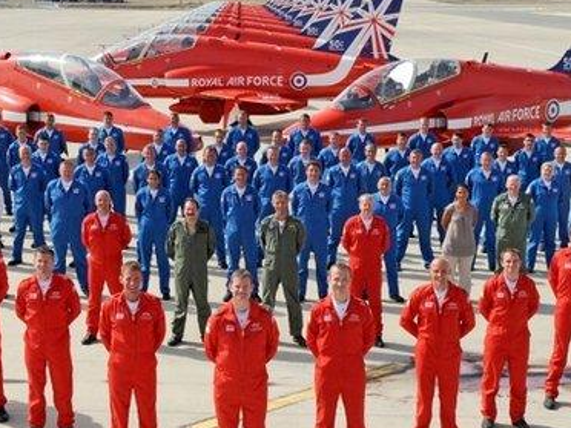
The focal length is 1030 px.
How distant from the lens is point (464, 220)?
34.0 feet

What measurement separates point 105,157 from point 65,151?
2427mm

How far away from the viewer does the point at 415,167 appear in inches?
478

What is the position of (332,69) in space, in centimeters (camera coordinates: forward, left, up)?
(2303, -104, 322)

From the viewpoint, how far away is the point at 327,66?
2302 centimetres

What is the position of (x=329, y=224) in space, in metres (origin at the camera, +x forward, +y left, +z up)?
(11.15, -0.47, -0.12)

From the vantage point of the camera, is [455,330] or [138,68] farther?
[138,68]

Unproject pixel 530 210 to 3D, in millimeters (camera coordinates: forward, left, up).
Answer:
(11184, -2629, 33)

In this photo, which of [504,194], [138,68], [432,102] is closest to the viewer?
[504,194]

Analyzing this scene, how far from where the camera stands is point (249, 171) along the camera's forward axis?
480 inches

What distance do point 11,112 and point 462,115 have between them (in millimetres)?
7523

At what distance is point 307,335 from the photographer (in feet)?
22.7

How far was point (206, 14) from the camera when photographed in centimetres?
4897

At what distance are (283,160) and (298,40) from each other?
65.2 feet

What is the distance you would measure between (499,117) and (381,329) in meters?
8.91

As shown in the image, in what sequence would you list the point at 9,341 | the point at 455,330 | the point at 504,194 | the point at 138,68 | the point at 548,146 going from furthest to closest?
the point at 138,68 → the point at 548,146 → the point at 504,194 → the point at 9,341 → the point at 455,330

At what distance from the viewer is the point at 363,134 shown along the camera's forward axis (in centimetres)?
1442

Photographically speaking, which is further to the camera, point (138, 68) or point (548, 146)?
point (138, 68)

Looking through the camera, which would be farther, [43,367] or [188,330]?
[188,330]

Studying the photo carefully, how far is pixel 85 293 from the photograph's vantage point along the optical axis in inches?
433

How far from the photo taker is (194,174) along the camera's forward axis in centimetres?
1201

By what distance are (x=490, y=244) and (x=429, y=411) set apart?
554 cm

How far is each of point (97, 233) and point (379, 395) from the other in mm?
3038
